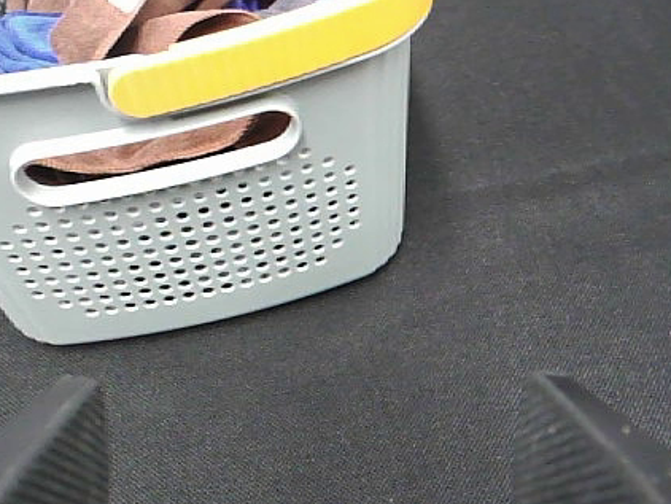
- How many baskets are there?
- One
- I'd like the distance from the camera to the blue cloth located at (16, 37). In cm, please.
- Measured from the camera, the blue cloth located at (16, 37) is 48.5 cm away.
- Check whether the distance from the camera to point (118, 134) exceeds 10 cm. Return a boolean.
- True
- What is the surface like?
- Dark, woven-looking fabric
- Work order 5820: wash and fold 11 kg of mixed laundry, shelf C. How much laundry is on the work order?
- 11 kg
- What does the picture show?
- A light grey perforated plastic basket with a yellow handle, filled with brown and blue fabric, sits on a dark surface with two gripper fingers at the bottom edge.
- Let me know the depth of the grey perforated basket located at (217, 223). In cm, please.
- The estimated depth of the grey perforated basket located at (217, 223) from the camera is 37.7 cm.
